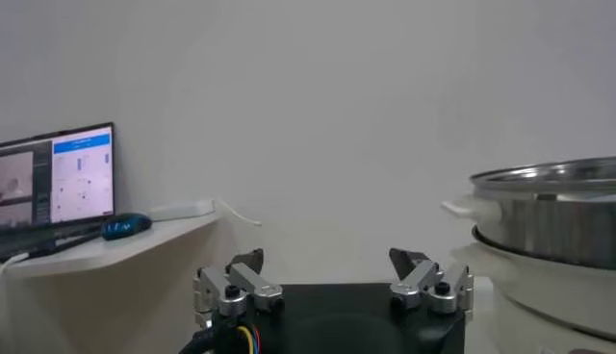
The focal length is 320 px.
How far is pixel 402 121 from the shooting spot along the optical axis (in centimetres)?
64.3

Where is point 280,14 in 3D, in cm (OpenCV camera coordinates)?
(-6.4, -34.9, 66.6)

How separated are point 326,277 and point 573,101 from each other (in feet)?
1.957

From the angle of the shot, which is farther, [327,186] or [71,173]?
[71,173]

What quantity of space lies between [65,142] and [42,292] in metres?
0.403

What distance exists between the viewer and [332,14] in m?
0.649

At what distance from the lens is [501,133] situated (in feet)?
2.019

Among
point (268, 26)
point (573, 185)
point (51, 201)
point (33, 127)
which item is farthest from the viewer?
point (33, 127)

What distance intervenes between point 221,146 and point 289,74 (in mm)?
217

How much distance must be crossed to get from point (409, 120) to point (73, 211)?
0.773 metres

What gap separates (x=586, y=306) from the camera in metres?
0.263

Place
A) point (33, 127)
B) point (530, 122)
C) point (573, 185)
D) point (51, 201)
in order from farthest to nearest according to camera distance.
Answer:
point (33, 127) > point (51, 201) > point (530, 122) > point (573, 185)

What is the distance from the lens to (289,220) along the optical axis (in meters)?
0.700

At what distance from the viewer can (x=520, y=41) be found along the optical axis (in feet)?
1.954

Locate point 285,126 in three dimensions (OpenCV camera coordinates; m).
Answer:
(-0.055, -0.115, 0.682)

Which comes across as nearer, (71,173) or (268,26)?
(268,26)

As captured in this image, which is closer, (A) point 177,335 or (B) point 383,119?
(B) point 383,119

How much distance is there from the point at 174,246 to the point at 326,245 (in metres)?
0.361

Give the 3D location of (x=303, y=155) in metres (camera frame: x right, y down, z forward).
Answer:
(-0.016, -0.053, 0.681)

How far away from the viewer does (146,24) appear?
0.715 m

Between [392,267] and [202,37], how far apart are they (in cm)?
65.3

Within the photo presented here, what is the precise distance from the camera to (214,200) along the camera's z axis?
0.721m

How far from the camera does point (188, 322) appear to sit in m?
0.758
